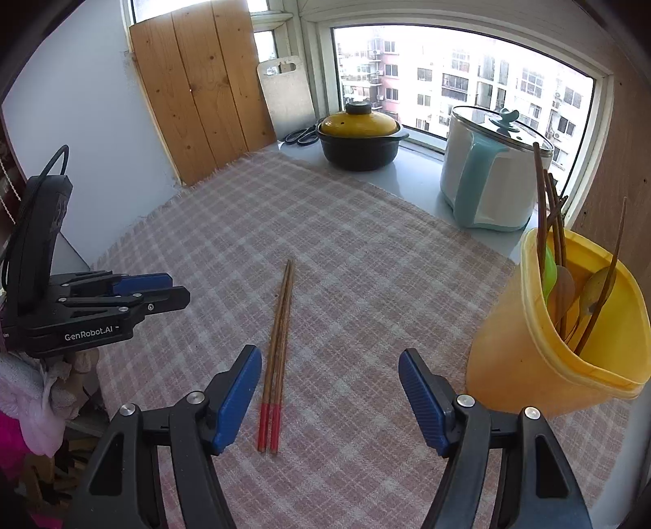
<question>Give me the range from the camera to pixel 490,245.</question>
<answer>Approximately 30.1 centimeters.</answer>
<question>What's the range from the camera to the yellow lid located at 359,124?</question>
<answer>Approximately 37.4 centimeters.</answer>
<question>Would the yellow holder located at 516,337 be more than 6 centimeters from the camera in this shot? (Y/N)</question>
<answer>Y.</answer>
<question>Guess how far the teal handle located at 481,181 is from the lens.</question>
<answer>Approximately 23.3 centimeters.</answer>
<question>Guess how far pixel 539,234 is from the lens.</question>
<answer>Approximately 11.7 centimeters.</answer>
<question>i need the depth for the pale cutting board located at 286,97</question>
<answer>Approximately 51.4 centimeters.</answer>
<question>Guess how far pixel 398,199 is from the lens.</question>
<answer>Approximately 37.1 centimeters.</answer>
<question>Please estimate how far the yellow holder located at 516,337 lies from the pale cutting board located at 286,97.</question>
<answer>Approximately 68.8 centimeters.</answer>
